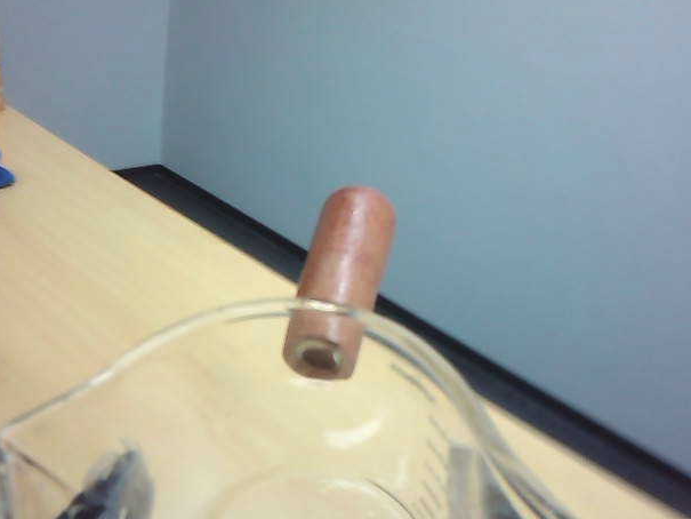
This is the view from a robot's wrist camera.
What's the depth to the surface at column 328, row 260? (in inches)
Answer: The depth is 4.1 inches.
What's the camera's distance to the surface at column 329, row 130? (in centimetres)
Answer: It's roughly 190.1 centimetres from the lens.
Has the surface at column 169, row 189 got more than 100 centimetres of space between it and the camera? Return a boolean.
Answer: true
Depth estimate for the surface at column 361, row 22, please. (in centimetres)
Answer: The depth is 169.1 centimetres.
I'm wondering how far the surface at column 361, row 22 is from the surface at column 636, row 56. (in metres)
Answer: It's about 0.832 metres.
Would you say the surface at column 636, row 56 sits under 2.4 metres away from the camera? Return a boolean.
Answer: true
